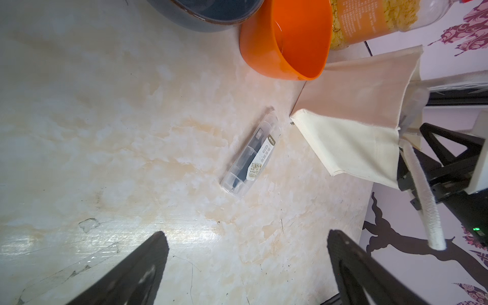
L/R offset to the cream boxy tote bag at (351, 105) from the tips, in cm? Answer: 15.2 to the right
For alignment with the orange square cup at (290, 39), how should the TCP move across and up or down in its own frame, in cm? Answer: 6.9 to the right and 10.7 up
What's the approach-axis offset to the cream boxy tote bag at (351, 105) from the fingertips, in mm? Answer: 182
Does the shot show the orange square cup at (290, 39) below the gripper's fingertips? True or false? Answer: False.
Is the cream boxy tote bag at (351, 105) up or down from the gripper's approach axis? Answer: up
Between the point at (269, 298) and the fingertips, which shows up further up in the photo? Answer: The fingertips.
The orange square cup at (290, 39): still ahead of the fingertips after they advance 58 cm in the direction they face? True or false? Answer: False.
